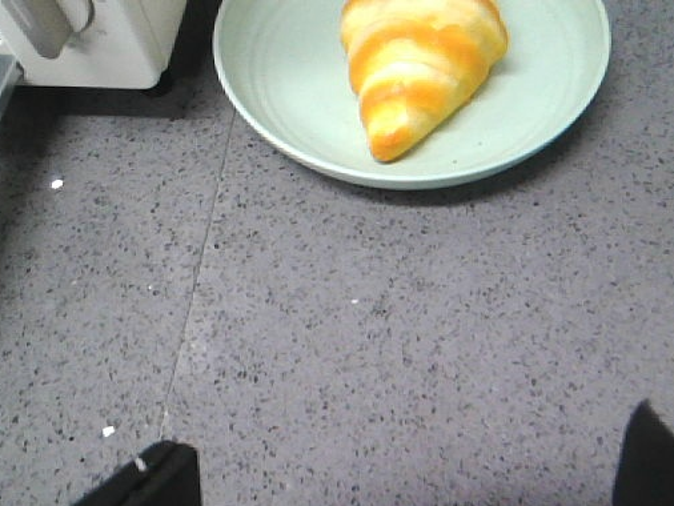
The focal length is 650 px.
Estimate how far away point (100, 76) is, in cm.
30.7
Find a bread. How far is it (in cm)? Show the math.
Location: (420, 53)
Opposite edges: (350, 81), (484, 81)
Apparent size = 484 - 350 = 134 px
Physical size ~ 6.6 cm
Depth = focal length * physical size / apparent size = 650 * 6.6 / 134 = 32.0 cm
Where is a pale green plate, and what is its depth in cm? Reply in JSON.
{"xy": [281, 67], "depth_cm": 34.8}
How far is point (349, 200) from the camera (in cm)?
31.5
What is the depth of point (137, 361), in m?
0.279
